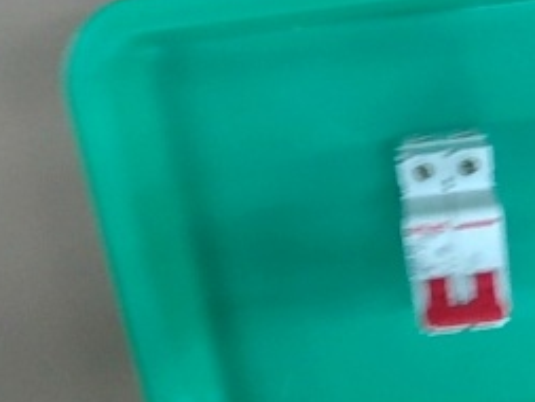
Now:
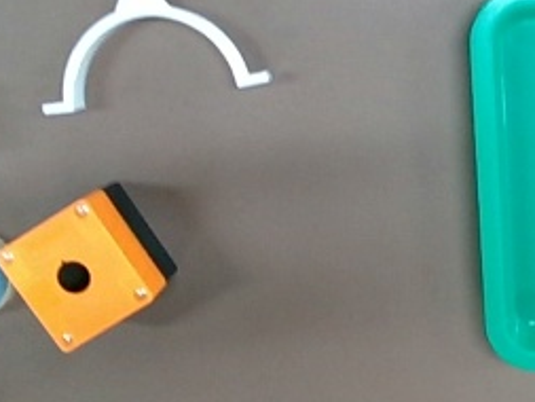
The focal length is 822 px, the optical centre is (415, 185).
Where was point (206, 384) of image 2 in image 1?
out of view
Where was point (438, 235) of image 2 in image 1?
[107, 360]
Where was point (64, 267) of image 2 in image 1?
out of view
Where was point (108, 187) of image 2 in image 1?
out of view
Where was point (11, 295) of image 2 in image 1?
out of view
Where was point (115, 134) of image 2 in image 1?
out of view
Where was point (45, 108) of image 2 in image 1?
out of view
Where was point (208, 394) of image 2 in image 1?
out of view
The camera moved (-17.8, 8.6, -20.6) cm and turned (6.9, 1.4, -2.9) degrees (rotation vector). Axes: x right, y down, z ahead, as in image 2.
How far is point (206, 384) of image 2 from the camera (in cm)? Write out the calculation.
Same point in image 1: out of view, so can't triangulate
Depth by eye ~ 59.8 cm
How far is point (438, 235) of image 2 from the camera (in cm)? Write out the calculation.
Same point in image 1: (107, 360)
Lens distortion: small
Corrected for the turn = (107, 360) rotated by (-6.9, -1.4, 2.9) degrees = (62, 452)
Parallax in x = 62 - 438 = -376 px
Pixels from centre = 62 - 415 = -353 px
Depth = (focal length * move right - pixels from centre * move ahead) / parallax = (822 * (-17.8) - (-353) * (-20.6)) / (-376) = (-14631.6 - 7271.8) / (-376) = -21903.4 / (-376) = 58.3 cm
